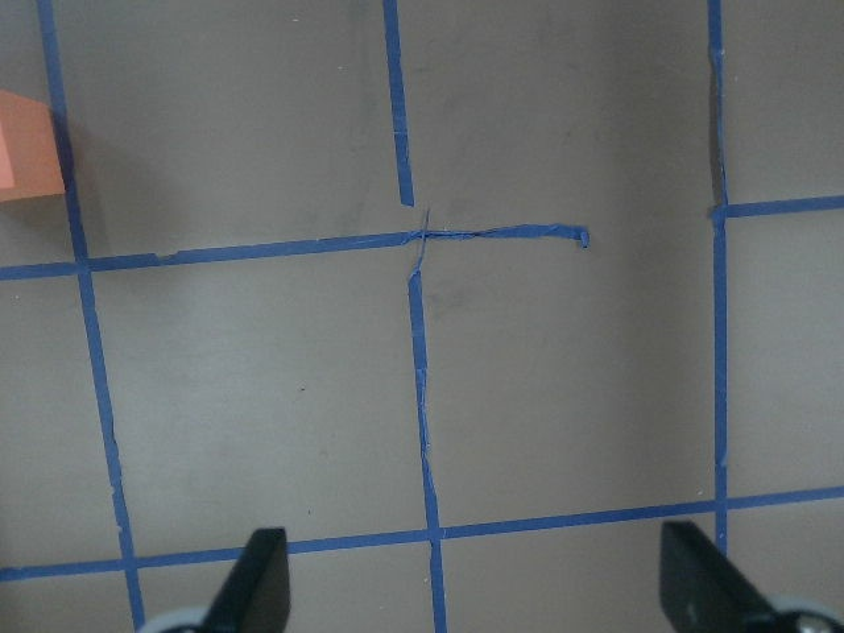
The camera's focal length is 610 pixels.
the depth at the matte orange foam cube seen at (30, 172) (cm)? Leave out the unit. 40.4
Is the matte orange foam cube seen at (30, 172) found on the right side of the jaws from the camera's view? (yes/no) No.
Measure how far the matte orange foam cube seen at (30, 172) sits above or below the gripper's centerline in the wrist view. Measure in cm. up by 12.9
